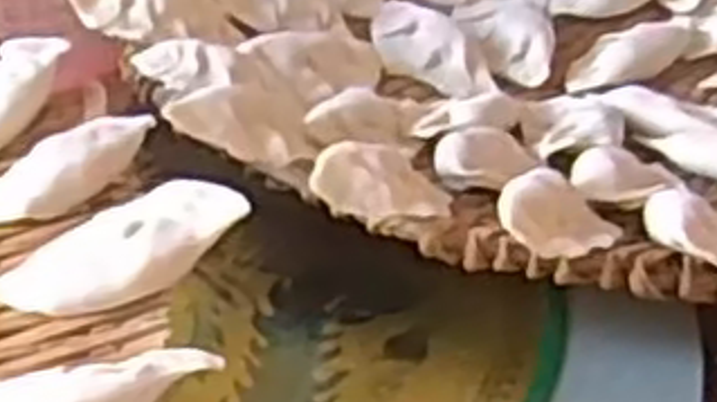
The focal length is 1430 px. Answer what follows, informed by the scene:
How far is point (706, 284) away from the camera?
49.3 centimetres

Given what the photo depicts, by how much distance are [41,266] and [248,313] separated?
0.085 meters

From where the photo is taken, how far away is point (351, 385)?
1.576ft

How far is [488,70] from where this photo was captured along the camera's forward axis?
0.680 metres

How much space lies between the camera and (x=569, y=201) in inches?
20.13

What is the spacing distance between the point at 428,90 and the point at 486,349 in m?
0.183

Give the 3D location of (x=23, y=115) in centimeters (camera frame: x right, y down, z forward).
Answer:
(-12.4, -3.2, 53.6)

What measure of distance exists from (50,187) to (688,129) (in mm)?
277

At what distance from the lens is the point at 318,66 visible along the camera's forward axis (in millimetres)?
640

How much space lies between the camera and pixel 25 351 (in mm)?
439

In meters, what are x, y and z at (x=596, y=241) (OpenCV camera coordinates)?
(0.083, 0.014, 0.498)

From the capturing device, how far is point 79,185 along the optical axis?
1.615 ft

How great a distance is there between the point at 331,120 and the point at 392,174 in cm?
8.1

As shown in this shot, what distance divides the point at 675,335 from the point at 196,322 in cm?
17.6

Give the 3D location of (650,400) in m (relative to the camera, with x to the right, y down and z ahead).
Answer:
(0.100, 0.068, 0.486)

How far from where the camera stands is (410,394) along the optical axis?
1.573 feet

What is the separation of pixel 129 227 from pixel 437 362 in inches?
4.70

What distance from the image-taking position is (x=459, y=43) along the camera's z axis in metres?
0.675
